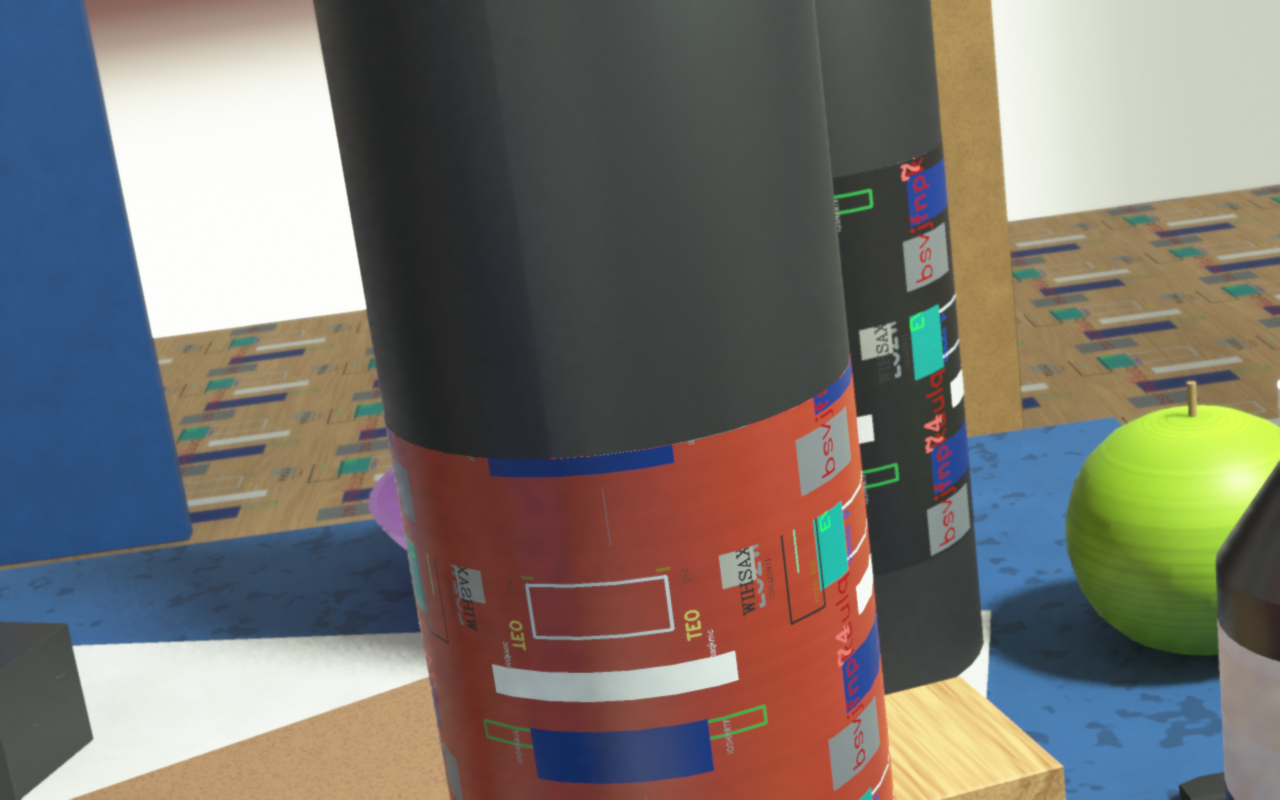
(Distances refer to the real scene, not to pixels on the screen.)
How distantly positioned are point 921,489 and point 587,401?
0.823 feet

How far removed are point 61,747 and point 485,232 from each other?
0.34 m

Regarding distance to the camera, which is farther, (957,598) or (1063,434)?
(1063,434)

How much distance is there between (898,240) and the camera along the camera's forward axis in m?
0.55

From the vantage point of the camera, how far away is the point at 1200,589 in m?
0.55

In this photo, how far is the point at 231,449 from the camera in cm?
403.9

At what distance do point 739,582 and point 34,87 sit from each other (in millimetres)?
3171

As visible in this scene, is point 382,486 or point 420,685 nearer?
point 420,685

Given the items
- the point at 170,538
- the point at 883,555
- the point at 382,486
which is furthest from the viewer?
the point at 170,538

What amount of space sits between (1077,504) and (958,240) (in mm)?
2371

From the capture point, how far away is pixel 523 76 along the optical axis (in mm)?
318

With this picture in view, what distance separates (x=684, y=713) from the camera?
0.35m

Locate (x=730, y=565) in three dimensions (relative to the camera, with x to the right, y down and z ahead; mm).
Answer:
(16, 29, 345)

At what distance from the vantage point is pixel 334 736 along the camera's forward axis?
552 mm

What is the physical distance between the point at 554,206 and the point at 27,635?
0.35 m

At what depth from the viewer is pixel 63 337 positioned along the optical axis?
342.4cm

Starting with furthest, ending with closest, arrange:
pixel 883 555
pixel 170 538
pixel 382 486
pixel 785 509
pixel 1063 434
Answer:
pixel 170 538 → pixel 1063 434 → pixel 382 486 → pixel 883 555 → pixel 785 509

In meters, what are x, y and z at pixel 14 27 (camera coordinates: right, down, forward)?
(-1.021, -0.608, 3.271)

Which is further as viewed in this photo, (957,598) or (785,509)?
(957,598)

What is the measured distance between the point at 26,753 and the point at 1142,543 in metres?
0.33

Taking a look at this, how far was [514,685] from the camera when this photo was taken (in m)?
0.35

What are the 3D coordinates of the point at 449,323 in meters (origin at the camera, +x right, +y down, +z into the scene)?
(-0.032, -0.013, 0.337)

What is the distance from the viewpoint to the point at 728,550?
0.34m
